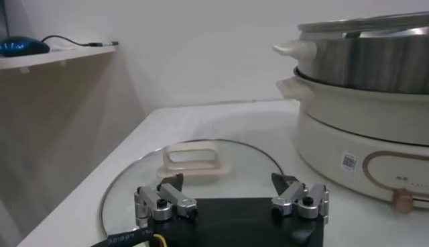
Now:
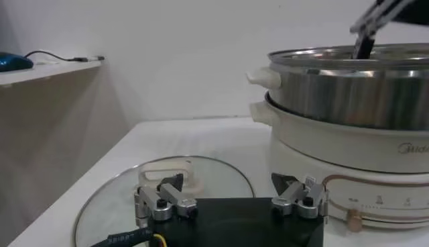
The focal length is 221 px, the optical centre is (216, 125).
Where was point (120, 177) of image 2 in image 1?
[141, 161]
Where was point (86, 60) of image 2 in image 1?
[101, 44]
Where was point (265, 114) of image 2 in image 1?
[296, 90]
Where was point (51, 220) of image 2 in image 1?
[76, 203]
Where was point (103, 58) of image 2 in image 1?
[117, 43]
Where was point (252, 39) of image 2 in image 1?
[271, 16]
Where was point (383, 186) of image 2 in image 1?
out of view
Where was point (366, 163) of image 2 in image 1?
[419, 136]
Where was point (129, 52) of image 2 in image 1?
[143, 35]
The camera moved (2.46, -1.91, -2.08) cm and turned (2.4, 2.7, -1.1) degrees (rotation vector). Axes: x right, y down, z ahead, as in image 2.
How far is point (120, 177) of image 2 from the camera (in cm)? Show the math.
In image 1: (141, 161)
Lens distortion: small
With the camera's turn undone = (141, 161) rotated by (-2.4, -2.7, 1.1) degrees = (128, 170)
Disparity in x = 128 − 120 = 8 px, too small to triangulate
Depth ≈ 43.8 cm
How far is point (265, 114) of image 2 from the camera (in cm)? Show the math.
In image 1: (296, 90)
Lens distortion: small
With the camera's turn undone = (296, 90) rotated by (-2.4, -2.7, 1.1) degrees = (285, 101)
Disparity in x = 285 − 265 = 20 px
Pixels from centre = 285 − 216 = 69 px
Depth = (focal length × move right − pixels from centre × move ahead) / disparity = (221 × 2.46 − 69 × (-2.08)) / 20 = (543.66 − (-143.52)) / 20 = 687.18 / 20 = 34.4 cm
